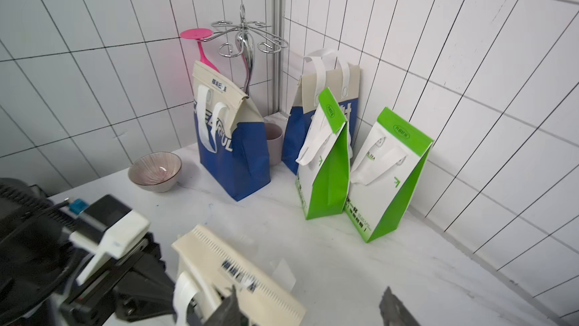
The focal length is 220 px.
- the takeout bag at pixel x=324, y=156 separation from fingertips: 35.6 cm.
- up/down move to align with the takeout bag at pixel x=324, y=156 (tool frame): 7.0 cm down.
